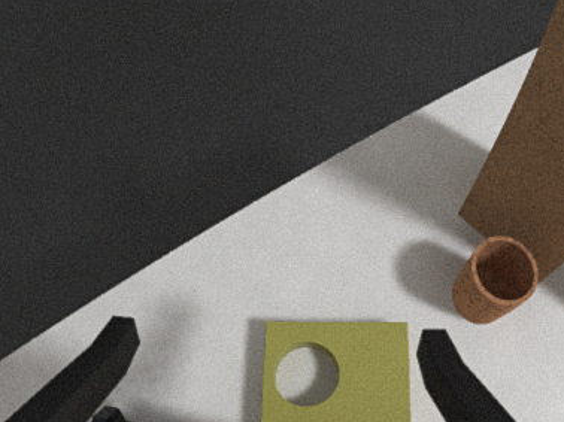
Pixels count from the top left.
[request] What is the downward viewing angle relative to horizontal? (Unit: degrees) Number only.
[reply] 59
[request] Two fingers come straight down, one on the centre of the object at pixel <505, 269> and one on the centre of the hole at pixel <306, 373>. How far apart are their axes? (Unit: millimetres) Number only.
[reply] 143
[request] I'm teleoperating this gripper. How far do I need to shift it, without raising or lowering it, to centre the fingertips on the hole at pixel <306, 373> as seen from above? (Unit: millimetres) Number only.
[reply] 10
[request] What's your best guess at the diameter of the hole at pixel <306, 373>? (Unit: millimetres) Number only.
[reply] 44
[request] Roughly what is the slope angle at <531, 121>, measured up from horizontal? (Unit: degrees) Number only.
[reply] 90
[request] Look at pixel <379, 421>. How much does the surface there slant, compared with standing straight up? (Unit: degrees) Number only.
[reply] 90
